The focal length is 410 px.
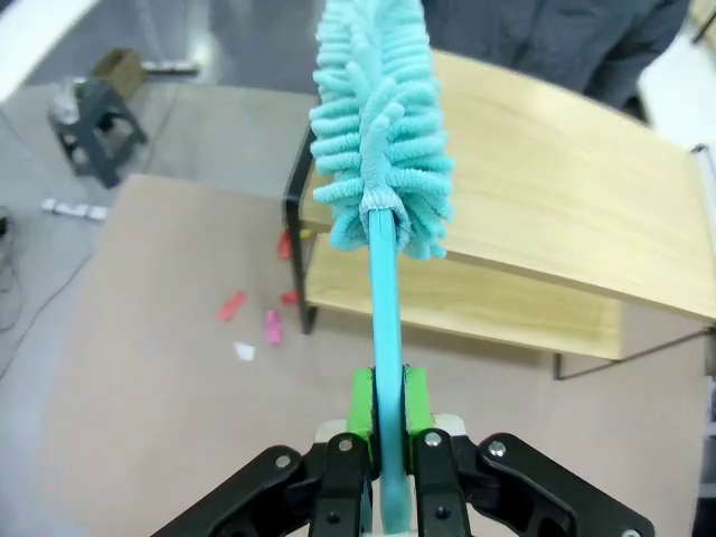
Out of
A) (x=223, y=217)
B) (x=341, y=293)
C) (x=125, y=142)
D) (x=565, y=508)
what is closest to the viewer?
(x=565, y=508)

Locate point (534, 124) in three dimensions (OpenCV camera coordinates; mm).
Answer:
(147, -129, 309)

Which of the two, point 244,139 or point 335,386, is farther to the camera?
point 244,139

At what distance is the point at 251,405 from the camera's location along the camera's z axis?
20.90 inches

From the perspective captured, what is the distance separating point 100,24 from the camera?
1.928m

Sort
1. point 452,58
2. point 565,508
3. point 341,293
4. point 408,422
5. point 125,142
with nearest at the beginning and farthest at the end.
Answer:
point 565,508
point 408,422
point 452,58
point 341,293
point 125,142

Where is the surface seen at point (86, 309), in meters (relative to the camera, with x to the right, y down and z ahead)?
(-0.443, 0.053, 0.550)

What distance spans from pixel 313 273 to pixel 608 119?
347mm

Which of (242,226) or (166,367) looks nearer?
(166,367)

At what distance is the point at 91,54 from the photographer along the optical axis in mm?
1824

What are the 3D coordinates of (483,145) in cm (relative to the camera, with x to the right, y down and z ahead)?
(9.4, -10.1, 29.4)

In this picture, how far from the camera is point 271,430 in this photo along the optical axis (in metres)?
0.522

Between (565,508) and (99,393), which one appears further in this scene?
(99,393)

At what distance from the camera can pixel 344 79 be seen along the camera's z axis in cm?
16.1

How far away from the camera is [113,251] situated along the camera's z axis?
1.932ft

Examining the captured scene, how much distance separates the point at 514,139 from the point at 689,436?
71.9 cm

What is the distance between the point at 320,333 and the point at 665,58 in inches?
58.94

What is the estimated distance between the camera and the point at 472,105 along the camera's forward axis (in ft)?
1.013

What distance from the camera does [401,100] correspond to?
149 mm

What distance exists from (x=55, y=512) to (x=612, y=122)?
90.0 centimetres

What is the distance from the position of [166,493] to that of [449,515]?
1.817ft

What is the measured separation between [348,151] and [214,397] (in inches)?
18.80

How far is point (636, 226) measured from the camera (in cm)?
28.4
